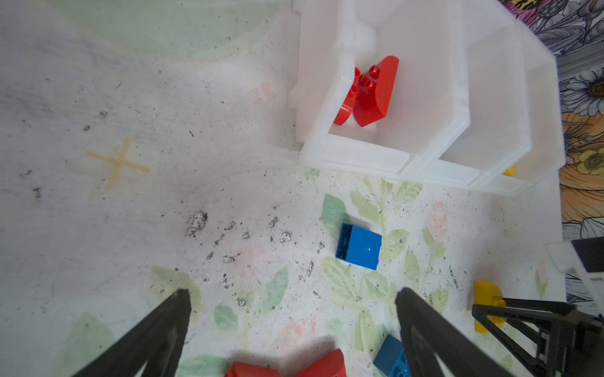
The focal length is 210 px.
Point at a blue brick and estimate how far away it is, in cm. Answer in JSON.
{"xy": [359, 244], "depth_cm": 18.9}
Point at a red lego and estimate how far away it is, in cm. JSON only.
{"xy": [376, 81], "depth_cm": 19.4}
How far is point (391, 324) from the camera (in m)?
0.218
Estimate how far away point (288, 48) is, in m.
0.191
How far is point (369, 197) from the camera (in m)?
0.218
